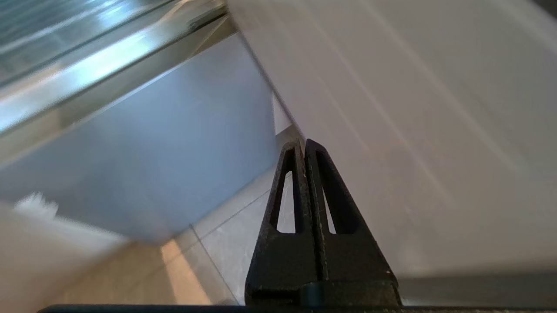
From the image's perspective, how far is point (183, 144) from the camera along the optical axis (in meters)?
0.777

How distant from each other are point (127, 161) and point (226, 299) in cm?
73.5

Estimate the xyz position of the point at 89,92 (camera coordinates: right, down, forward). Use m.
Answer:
(-0.368, -0.123, 0.546)

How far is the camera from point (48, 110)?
1.747 ft

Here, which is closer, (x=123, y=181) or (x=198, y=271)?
(x=123, y=181)

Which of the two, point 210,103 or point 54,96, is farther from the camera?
point 210,103

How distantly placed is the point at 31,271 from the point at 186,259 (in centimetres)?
49.8

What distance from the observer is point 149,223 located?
98.3 centimetres

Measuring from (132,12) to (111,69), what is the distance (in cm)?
11.9

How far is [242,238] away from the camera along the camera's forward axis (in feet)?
3.993

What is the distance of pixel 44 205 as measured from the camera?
0.614m

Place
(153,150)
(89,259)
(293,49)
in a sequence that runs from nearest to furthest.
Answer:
1. (293,49)
2. (153,150)
3. (89,259)

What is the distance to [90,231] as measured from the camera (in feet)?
3.084

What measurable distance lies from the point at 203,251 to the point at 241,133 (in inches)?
22.87

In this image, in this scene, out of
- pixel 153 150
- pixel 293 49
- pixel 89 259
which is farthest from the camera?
pixel 89 259

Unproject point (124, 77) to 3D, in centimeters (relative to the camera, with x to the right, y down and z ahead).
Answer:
(-30.8, -15.6, 56.0)

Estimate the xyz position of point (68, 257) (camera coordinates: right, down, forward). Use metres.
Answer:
(-0.731, 0.356, 0.974)

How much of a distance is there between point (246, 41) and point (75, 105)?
35.9 cm

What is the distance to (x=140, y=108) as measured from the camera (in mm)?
592

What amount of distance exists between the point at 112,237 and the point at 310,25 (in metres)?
1.060

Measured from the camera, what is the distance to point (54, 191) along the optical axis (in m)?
0.605

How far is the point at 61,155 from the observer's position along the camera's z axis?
1.808 feet

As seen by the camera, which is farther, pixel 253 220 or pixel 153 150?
pixel 253 220
